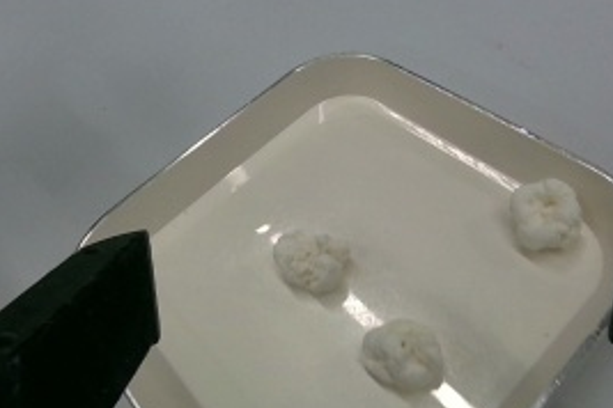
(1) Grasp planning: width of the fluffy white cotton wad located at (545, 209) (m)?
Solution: Close to 0.02 m.
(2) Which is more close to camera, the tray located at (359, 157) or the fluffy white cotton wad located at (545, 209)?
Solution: I'd say the fluffy white cotton wad.
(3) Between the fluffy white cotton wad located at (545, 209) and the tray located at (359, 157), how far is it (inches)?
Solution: Best guess: 3 in.
